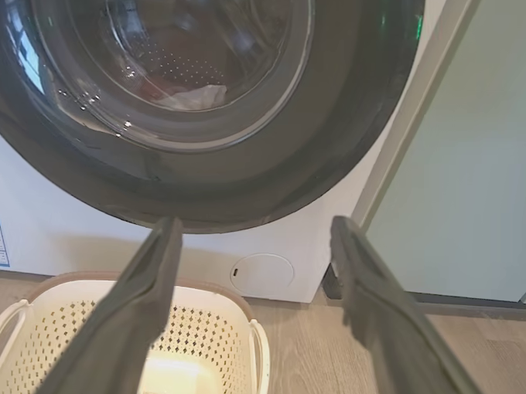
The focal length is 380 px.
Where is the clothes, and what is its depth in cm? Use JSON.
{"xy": [186, 99], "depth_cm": 49.6}
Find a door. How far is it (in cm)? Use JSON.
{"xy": [368, 70], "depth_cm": 40.3}
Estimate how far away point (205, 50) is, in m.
0.471
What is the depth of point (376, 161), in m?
0.565
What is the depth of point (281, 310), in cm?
73.4
